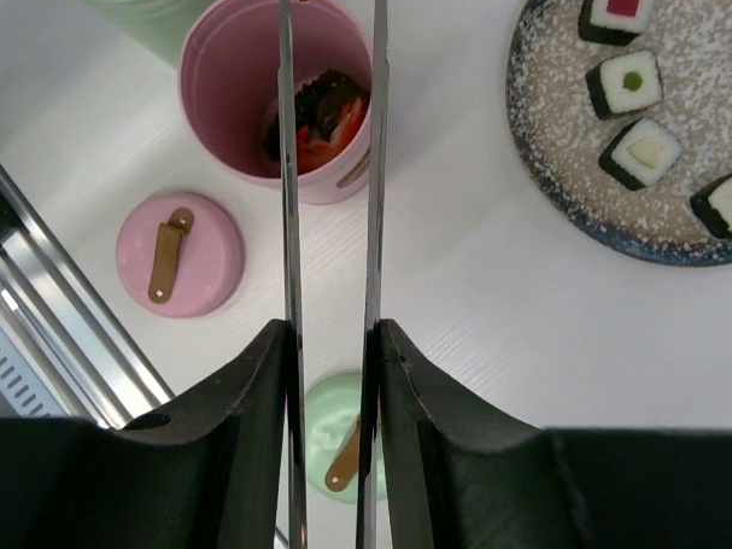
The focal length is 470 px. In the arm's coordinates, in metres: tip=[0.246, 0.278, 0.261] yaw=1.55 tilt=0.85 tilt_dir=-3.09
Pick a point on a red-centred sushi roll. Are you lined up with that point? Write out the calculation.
Red-centred sushi roll: at (618, 9)
Where the gripper would land, going straight down: (363, 281)
Gap right in the image ≈ 0.183 m
Gap up in the image ≈ 0.199 m
Image right, in the arm's axes = (cos(yaw), sin(yaw)) = (cos(1.55), sin(1.55)) = (0.021, 1.000)
Image up, in the arm's axes = (-sin(yaw), cos(yaw)) = (-1.000, 0.021)
Move = gap right * image right + gap up * image up = 0.183 * (0.021, 1.000) + 0.199 * (-1.000, 0.021) = (-0.195, 0.187) m
Goal = tip + move = (0.246, 0.278) + (-0.195, 0.187) = (0.051, 0.465) m
Distance to move = sqrt((-0.195)^2 + 0.187^2) = 0.270 m
Lined up (within 0.02 m)? 0.270 >= 0.02, so no
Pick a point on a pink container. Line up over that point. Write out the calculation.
Pink container: at (229, 65)
Where the gripper would land, going straight down: (363, 281)
Gap right in the image ≈ -0.080 m
Gap up in the image ≈ 0.139 m
Image right, in the arm's axes = (cos(yaw), sin(yaw)) = (cos(1.55), sin(1.55)) = (0.021, 1.000)
Image up, in the arm's axes = (-sin(yaw), cos(yaw)) = (-1.000, 0.021)
Move = gap right * image right + gap up * image up = -0.080 * (0.021, 1.000) + 0.139 * (-1.000, 0.021) = (-0.141, -0.077) m
Goal = tip + move = (0.246, 0.278) + (-0.141, -0.077) = (0.105, 0.201) m
Distance to move = sqrt((-0.141)^2 + (-0.077)^2) = 0.161 m
Lined up to begin with (within 0.02 m)? 0.161 >= 0.02, so no
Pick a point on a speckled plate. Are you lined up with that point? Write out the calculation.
Speckled plate: at (650, 223)
Where the gripper would land, going straight down: (363, 281)
Gap right in the image ≈ 0.223 m
Gap up in the image ≈ 0.047 m
Image right, in the arm's axes = (cos(yaw), sin(yaw)) = (cos(1.55), sin(1.55)) = (0.021, 1.000)
Image up, in the arm's axes = (-sin(yaw), cos(yaw)) = (-1.000, 0.021)
Move = gap right * image right + gap up * image up = 0.223 * (0.021, 1.000) + 0.047 * (-1.000, 0.021) = (-0.042, 0.224) m
Goal = tip + move = (0.246, 0.278) + (-0.042, 0.224) = (0.204, 0.502) m
Distance to move = sqrt((-0.042)^2 + 0.224^2) = 0.228 m
Lined up (within 0.02 m)? 0.228 >= 0.02, so no
